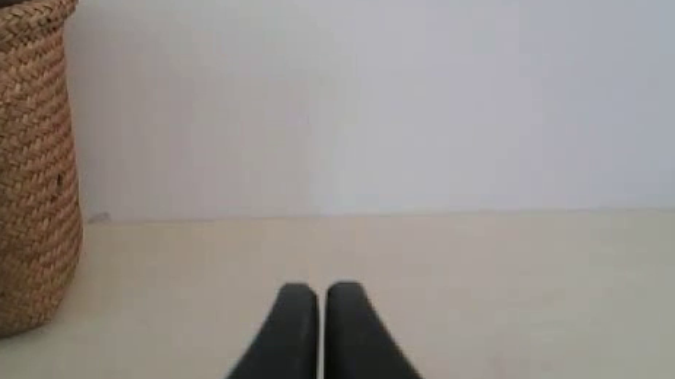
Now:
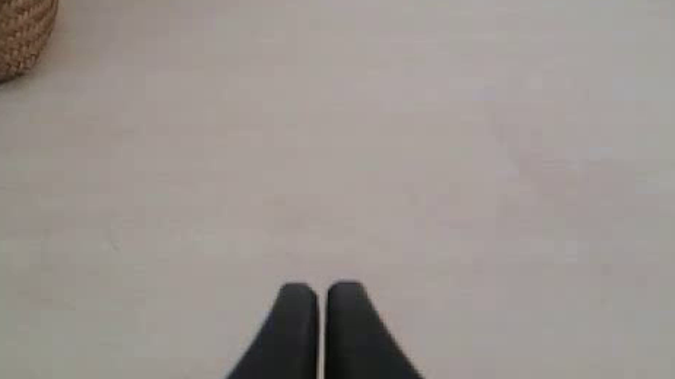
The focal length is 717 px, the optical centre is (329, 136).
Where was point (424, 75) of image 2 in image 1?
[428, 321]
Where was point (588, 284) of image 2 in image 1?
out of view
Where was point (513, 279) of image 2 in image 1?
out of view
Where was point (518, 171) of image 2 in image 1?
out of view
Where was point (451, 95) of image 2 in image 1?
[455, 345]
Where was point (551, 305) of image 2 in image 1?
out of view
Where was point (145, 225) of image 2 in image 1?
out of view
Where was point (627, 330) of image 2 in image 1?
out of view
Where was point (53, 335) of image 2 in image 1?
out of view
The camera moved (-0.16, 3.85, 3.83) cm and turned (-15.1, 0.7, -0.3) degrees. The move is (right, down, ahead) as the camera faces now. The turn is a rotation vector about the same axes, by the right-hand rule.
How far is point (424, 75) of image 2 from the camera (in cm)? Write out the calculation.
Match in image 1: (428, 321)
Lens distortion: small
With the camera's turn undone = (428, 321) rotated by (15.1, -0.7, 0.3) degrees = (416, 128)
Shift in y = 128 - 75 = 53 px
Pixels from centre = 128 - 136 = -8 px
Depth = (focal length * move down - pixels from centre * move ahead) / shift = (717 * 3.85 - (-8) * 3.83) / 53 = (2760.45 - (-30.64)) / 53 = 2791.09 / 53 = 52.7 cm
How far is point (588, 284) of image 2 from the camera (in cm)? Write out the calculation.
Match in image 1: out of view, so can't triangulate
Depth by eye ≈ 35.2 cm
